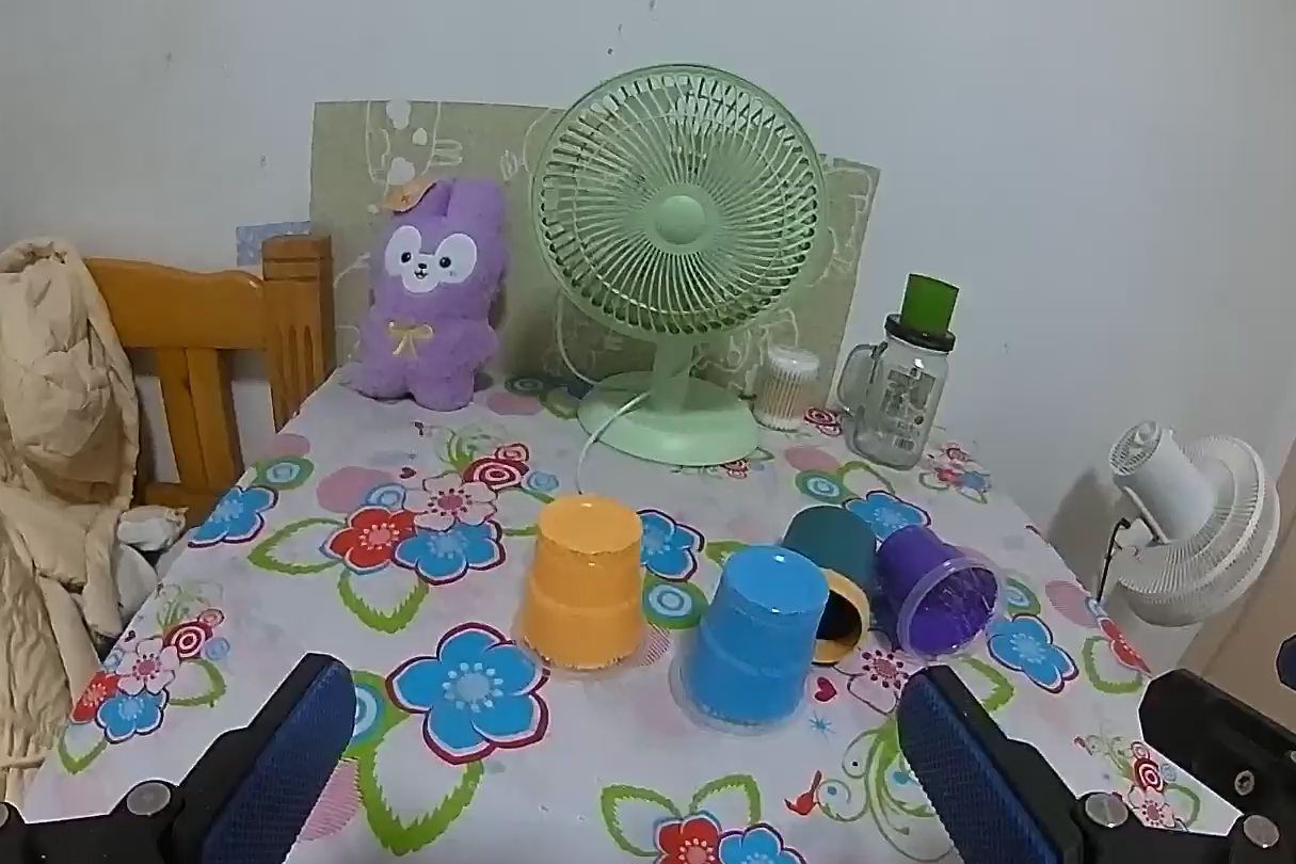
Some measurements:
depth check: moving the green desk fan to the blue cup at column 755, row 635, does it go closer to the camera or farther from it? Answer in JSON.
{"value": "closer"}
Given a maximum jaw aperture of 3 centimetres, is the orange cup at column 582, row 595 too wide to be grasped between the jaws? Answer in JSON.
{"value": true}
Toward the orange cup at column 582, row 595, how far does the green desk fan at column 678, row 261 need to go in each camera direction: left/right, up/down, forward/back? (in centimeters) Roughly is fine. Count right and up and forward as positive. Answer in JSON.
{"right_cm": -6, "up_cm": -21, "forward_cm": -13}
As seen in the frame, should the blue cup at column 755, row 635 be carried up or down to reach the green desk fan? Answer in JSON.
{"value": "up"}
